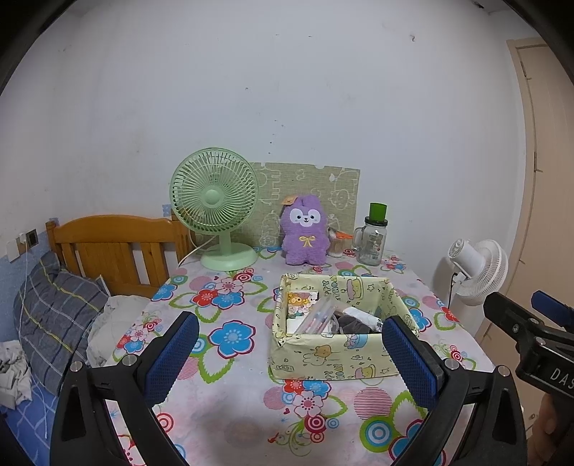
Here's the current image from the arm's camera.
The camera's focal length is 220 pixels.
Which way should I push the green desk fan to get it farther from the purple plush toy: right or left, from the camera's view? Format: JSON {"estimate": "left"}
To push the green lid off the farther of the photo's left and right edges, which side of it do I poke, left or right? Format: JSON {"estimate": "right"}
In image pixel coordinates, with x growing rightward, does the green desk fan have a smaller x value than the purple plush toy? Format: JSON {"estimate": "yes"}
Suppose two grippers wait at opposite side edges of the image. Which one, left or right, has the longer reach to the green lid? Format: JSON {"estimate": "left"}
